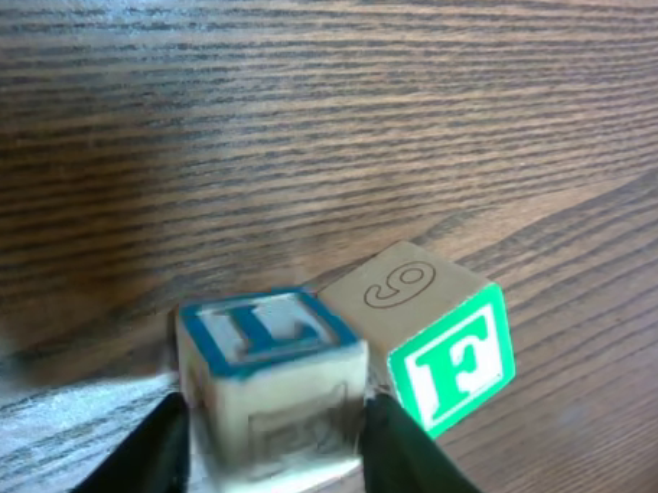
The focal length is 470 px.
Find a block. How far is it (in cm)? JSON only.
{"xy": [423, 309], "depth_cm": 9.8}
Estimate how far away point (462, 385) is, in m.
0.102
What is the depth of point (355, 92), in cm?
10.3
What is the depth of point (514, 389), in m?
0.163
